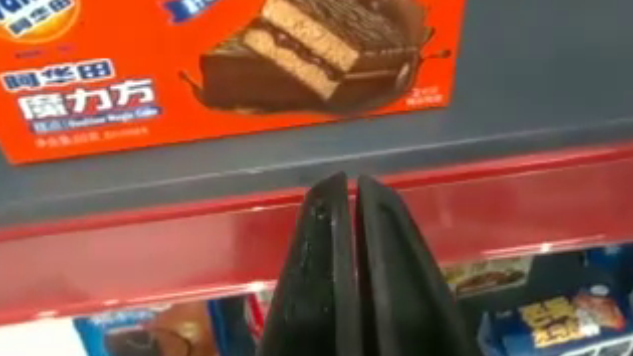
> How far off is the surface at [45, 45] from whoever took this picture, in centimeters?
It's about 22.7cm away.
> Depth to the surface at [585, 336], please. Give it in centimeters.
The depth is 47.7cm.
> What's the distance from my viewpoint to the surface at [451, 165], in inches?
Maybe 10.0in.
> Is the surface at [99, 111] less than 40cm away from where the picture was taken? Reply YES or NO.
YES.
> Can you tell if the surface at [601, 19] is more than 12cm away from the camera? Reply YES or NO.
YES.
